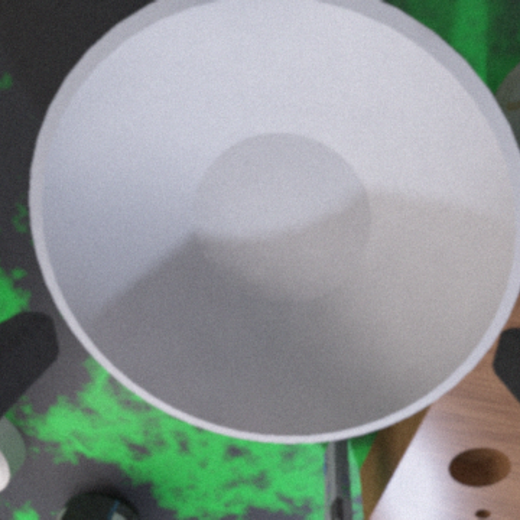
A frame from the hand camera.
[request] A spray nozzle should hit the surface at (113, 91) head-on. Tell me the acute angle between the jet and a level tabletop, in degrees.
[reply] 23
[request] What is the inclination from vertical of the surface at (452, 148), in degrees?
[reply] 34
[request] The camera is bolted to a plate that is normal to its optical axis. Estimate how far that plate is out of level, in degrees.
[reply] 27
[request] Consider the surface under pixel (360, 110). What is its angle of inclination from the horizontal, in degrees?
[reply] 39
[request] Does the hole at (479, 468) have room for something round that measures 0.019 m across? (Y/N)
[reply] Y
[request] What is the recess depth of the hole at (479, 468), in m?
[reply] 0.014
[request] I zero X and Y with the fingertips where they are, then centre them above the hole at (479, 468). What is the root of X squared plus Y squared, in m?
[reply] 0.159
